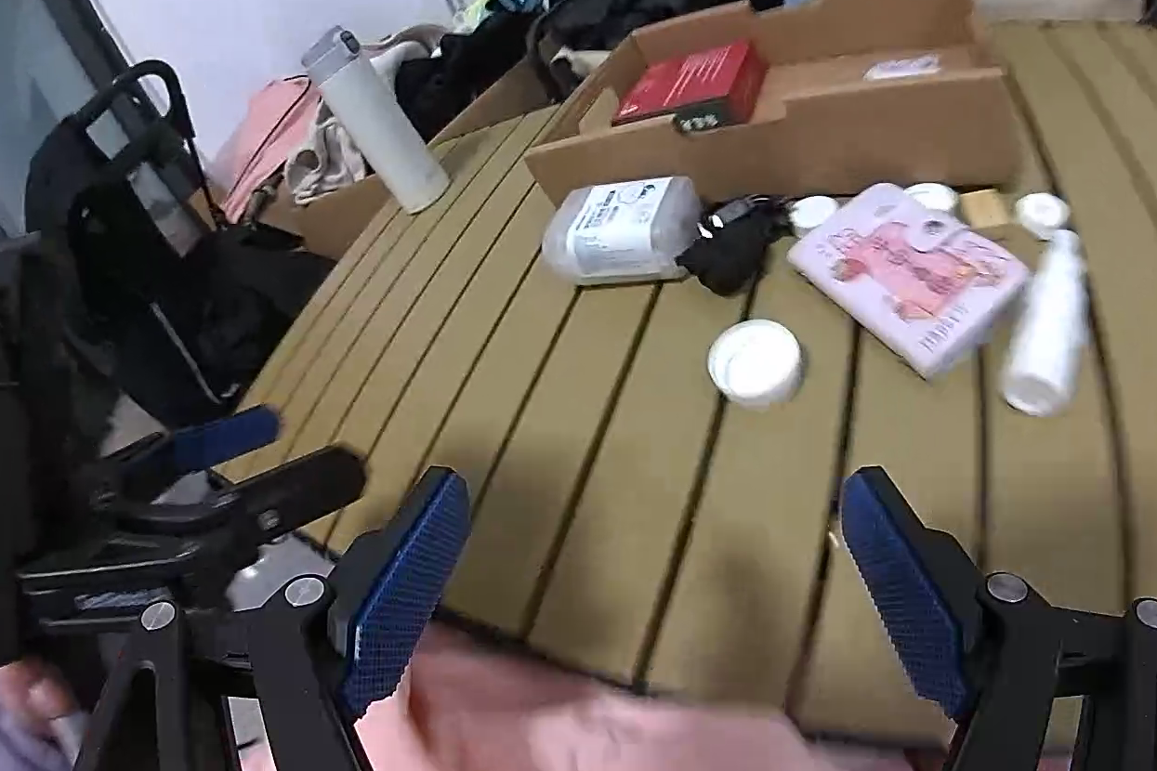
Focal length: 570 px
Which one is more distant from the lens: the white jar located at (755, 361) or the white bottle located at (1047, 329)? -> white jar
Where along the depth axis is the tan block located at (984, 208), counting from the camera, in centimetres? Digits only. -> 25.7
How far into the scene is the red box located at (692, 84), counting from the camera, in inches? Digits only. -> 16.2
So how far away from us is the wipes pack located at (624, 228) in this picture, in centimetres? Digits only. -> 30.8
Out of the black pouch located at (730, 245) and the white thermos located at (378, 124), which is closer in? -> black pouch
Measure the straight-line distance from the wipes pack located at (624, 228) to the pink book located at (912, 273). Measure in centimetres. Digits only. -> 15.2
